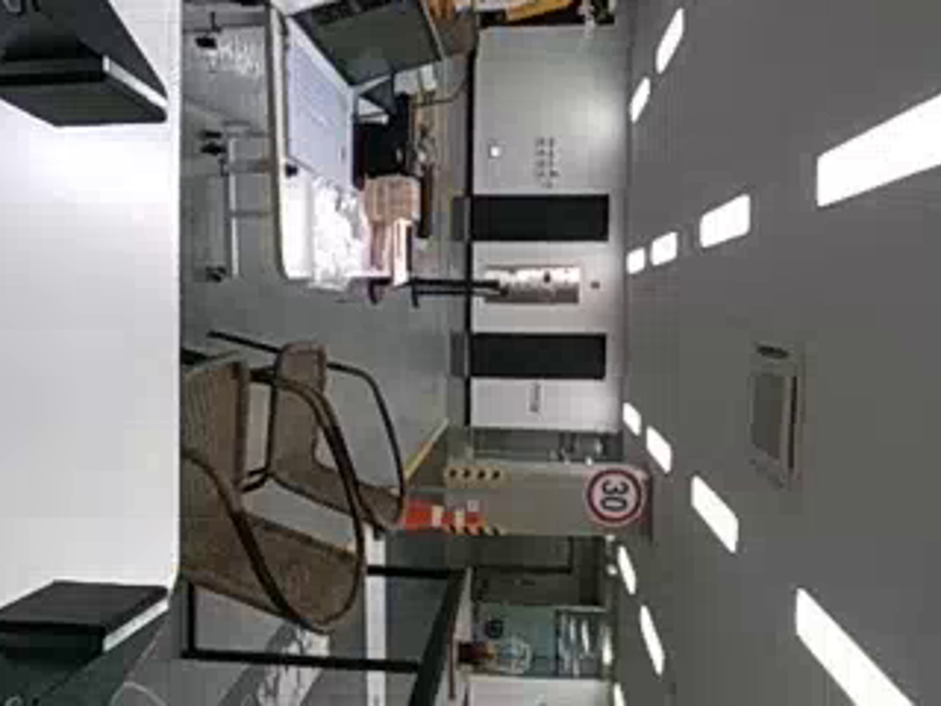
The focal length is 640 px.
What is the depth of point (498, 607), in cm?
936.3
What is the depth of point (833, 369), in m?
3.28
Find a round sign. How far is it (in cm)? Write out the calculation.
Location: (613, 489)
Edge pixels: (586, 497), (642, 497)
Size in the image = 642 - 586 = 56 px
True size ≈ 42.1 cm
Depth = focal length · true size / size in the image = 640 · 42.1 / 56 = 481.1 cm
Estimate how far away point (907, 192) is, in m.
2.66
